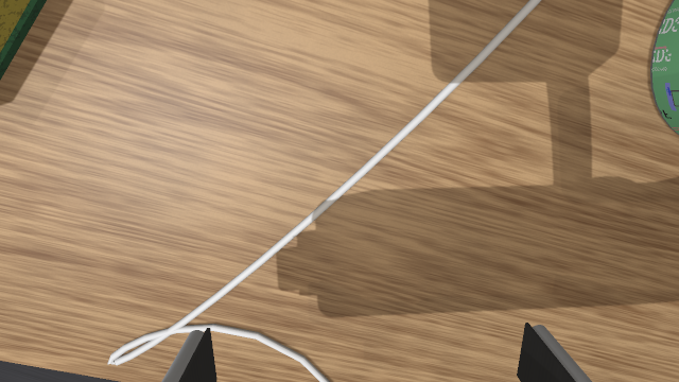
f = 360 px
| point <128, 90>–point <378, 193> distance (cm) | 11.3 |
| point <128, 90> or point <316, 299> farther away | point <316, 299> |
| point <446, 42> observed depth (cm) | 14.8 |
| point <378, 193> or point <508, 359> in front | point <378, 193> |
| point <319, 46> depth estimate (cm) | 14.5 |
| distance camera to point <346, 244> (cm) | 17.0 |
| spatial distance point <316, 299> to point <508, 359> (cm) | 11.0 |
